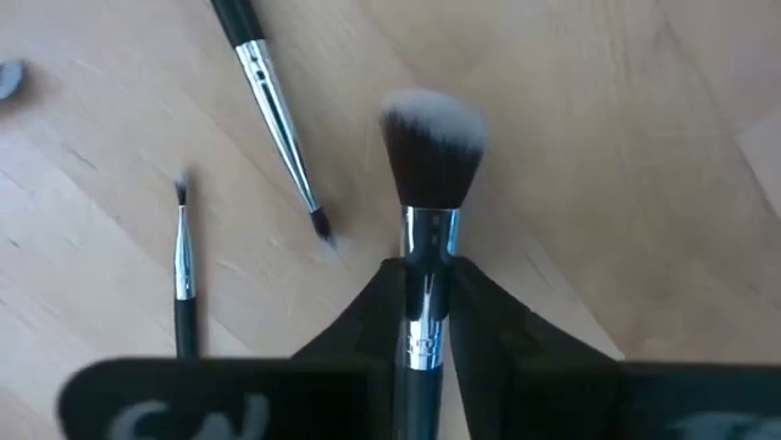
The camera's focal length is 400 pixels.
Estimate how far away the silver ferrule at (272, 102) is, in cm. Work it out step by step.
Physical size ≈ 3.8 cm
Endpoints: (248, 41), (315, 208)
Apparent size = √((315 − 248)² + (208 − 41)²) = 180 px
Depth = focal length × physical size ÷ apparent size = 400 × 3.8 ÷ 180 = 8.4 cm
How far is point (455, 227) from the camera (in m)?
0.088
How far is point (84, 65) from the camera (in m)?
0.089
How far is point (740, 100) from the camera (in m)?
0.075
